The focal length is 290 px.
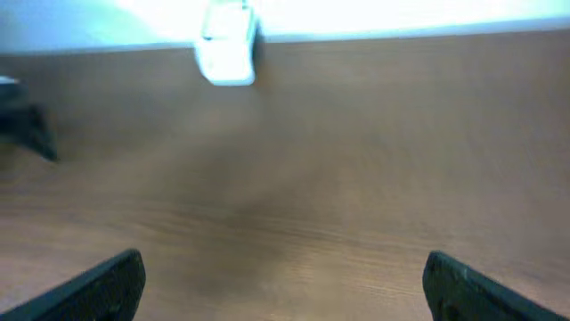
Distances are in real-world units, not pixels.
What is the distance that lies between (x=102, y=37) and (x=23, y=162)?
0.350 m

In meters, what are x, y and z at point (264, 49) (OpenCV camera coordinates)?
(-0.036, -0.217, 0.571)

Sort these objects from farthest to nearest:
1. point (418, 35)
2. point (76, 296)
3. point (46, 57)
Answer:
point (46, 57)
point (418, 35)
point (76, 296)

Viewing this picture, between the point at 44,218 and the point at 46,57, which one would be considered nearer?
the point at 44,218

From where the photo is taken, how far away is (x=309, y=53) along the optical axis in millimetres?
535

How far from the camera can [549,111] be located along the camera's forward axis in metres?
0.362

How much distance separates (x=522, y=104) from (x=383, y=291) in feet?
1.033

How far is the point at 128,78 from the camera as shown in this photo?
0.591m

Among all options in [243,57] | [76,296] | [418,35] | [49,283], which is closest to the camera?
[76,296]

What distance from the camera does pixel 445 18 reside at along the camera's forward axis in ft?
1.608

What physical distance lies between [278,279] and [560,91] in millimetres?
437

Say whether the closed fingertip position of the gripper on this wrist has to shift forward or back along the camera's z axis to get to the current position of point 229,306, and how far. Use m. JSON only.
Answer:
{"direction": "forward", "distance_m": 0.185}

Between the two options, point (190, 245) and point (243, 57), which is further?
point (243, 57)

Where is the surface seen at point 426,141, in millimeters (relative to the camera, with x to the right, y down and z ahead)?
(182, -23, 364)

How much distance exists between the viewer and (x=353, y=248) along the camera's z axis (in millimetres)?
294

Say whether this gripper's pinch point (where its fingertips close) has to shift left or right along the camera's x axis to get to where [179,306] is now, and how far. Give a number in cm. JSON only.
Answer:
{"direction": "left", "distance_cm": 10.3}

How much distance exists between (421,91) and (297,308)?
1.125 ft

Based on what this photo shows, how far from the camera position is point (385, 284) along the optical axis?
268 mm

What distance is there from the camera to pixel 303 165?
1.224 ft

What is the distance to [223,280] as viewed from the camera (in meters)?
0.296

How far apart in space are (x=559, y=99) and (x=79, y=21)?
896 mm

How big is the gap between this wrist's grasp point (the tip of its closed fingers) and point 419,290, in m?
0.223

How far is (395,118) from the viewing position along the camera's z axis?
397mm

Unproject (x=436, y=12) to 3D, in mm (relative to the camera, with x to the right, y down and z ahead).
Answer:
(263, -249, 487)

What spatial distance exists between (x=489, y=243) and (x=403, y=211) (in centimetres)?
8.0

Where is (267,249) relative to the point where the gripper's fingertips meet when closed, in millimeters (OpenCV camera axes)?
(-16, 61, 215)

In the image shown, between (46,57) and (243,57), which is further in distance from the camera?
(46,57)
